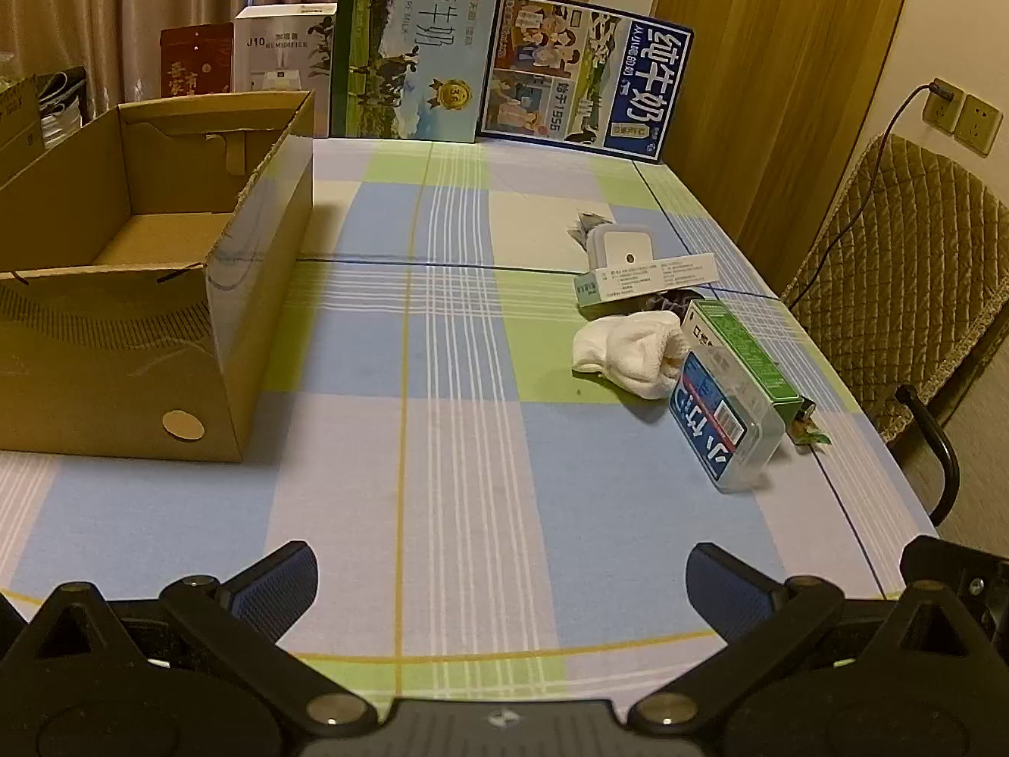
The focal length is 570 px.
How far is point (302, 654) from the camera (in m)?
0.232
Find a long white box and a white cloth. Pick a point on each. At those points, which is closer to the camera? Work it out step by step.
Long white box: pixel (647, 279), depth: about 44.1 cm
White cloth: pixel (632, 354), depth: about 36.8 cm
Compare the depths: 36.8 < 44.1
Closer: white cloth
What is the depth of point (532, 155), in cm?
72.9
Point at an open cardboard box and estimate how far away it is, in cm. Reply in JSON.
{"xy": [117, 286], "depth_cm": 20.8}
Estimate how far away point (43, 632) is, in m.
0.062
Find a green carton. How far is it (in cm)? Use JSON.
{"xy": [741, 350], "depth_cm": 33.5}
